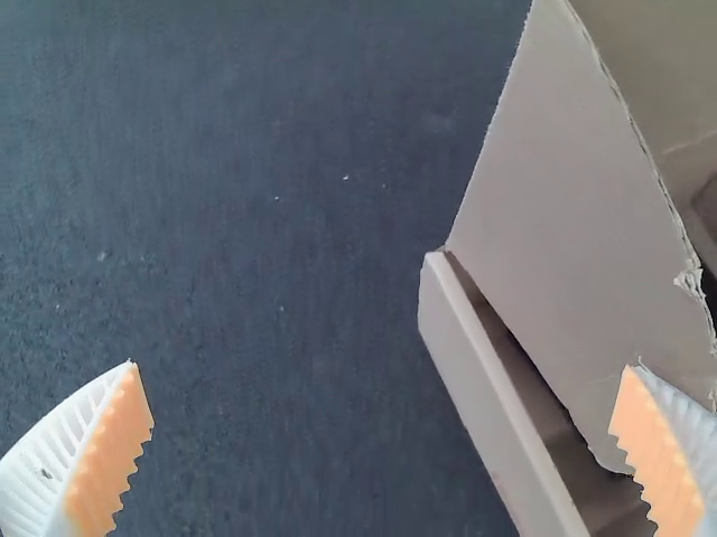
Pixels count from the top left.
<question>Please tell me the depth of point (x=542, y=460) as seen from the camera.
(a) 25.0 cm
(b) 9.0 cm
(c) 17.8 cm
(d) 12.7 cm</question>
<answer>(c) 17.8 cm</answer>
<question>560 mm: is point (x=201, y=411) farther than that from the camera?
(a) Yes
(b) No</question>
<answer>(b) No</answer>
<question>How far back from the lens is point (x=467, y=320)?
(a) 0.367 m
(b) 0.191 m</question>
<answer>(b) 0.191 m</answer>
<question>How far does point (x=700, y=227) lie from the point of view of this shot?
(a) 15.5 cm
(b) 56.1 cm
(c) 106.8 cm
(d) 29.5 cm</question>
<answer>(d) 29.5 cm</answer>
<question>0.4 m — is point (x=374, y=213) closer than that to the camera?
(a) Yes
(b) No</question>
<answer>(a) Yes</answer>
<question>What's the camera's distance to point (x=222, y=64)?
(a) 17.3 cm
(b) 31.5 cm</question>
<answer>(b) 31.5 cm</answer>
